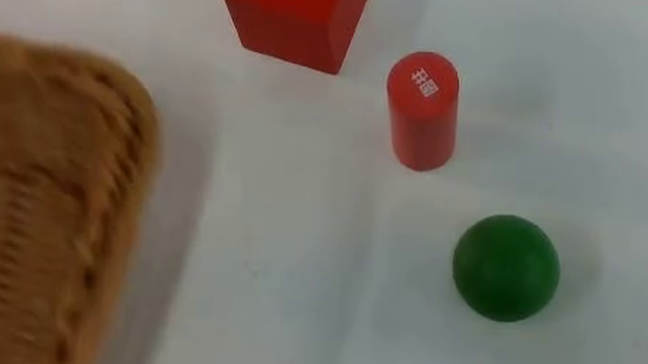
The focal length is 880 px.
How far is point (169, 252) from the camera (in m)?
0.392
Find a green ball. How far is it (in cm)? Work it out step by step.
Pixel: (507, 262)
Opposite edges: (453, 268), (559, 268)
Apparent size = 559 - 453 = 106 px
True size ≈ 4.3 cm
Distance = focal length · true size / apparent size = 880 · 4.3 / 106 = 35.7 cm
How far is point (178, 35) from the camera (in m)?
0.426
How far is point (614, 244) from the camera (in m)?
0.388
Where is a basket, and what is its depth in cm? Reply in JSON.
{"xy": [45, 127], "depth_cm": 35.8}
